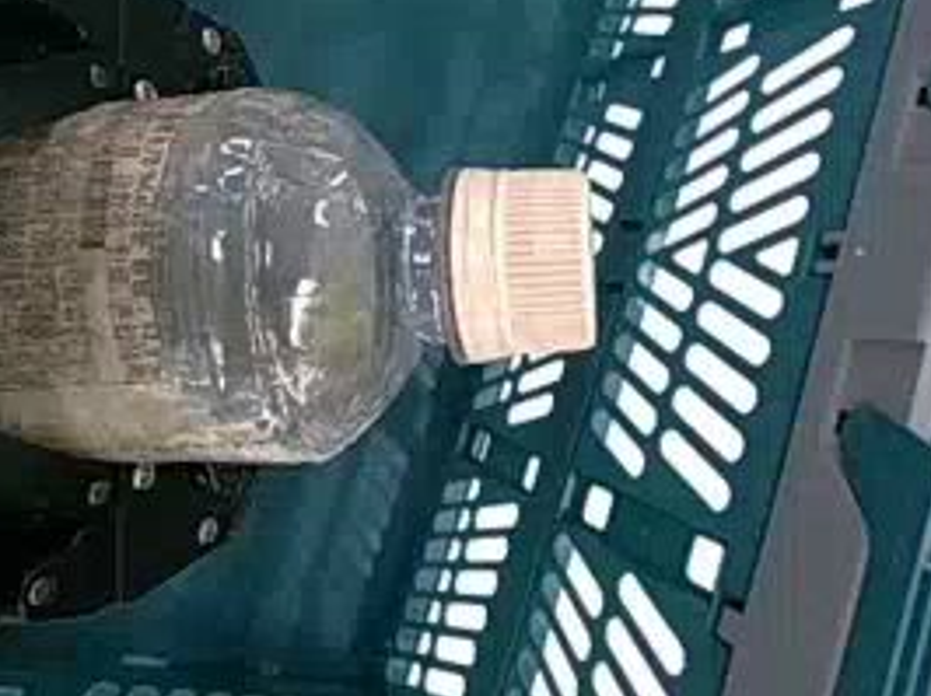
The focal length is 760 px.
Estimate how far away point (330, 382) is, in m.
0.13
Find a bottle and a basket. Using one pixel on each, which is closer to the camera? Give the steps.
Bottle: at (197, 274), depth ≈ 12.0 cm
Basket: at (649, 519), depth ≈ 22.4 cm
Compare the depths: 12.0 < 22.4
Closer: bottle
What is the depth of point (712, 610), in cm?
19.0
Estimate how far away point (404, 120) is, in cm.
35.0
